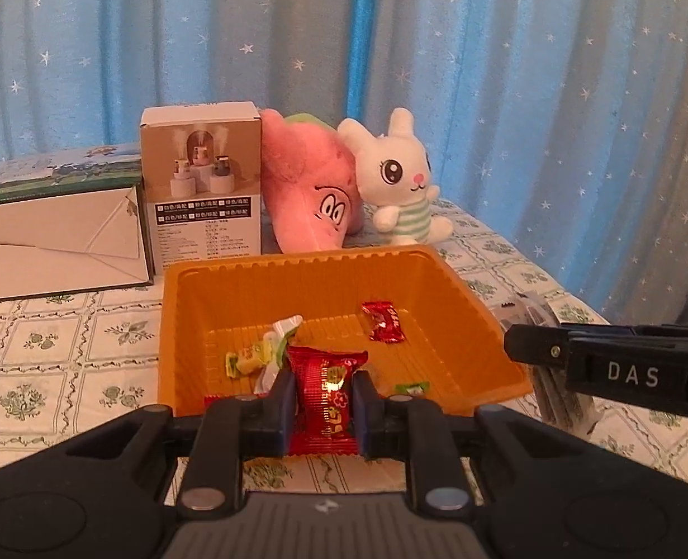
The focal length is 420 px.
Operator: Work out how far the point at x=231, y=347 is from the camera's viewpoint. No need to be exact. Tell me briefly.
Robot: It's about 380 millimeters away.
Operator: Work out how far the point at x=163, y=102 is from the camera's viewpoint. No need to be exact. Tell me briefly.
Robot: It's about 651 millimeters away.
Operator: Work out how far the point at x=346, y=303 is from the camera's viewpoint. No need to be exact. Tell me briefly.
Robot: It's about 433 millimeters away.
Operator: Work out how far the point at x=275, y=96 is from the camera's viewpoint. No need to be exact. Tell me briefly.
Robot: It's about 642 millimeters away.
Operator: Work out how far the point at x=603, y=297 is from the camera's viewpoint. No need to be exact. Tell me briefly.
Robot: It's about 1077 millimeters away.
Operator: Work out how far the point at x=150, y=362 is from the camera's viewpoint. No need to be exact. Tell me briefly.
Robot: It's about 351 millimeters away.
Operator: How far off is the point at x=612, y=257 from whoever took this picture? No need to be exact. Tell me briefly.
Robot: Depth: 997 millimeters.
